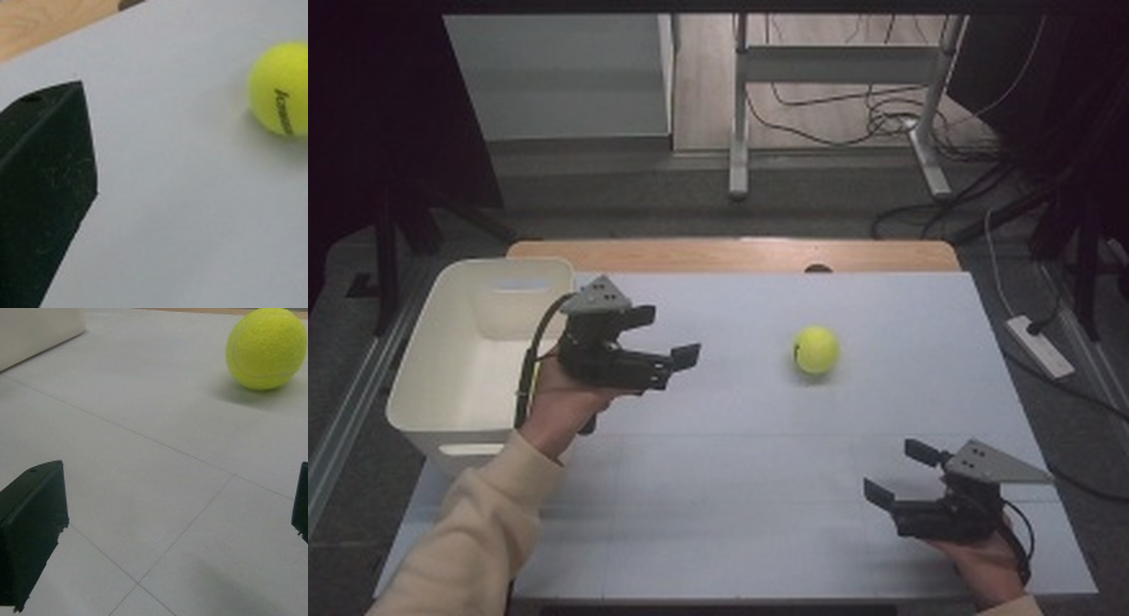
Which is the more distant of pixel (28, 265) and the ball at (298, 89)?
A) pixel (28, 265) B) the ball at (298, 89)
B
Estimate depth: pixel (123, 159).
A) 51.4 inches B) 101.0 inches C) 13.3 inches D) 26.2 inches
C
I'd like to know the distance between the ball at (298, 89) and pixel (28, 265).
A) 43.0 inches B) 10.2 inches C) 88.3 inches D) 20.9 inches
B
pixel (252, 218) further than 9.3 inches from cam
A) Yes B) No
A
